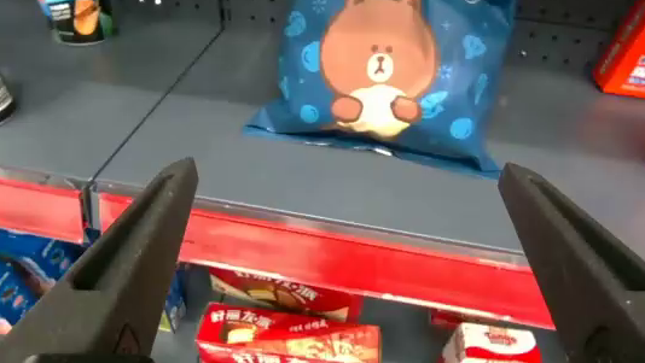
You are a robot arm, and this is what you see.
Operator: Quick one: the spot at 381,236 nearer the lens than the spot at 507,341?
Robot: Yes
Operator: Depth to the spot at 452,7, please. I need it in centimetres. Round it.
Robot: 28 centimeters
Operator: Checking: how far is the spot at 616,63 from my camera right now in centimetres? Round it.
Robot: 42 centimeters
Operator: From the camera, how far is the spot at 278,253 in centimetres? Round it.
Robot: 27 centimeters
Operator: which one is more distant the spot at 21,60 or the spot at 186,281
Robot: The spot at 186,281
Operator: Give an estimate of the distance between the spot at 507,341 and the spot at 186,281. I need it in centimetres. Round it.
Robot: 49 centimeters
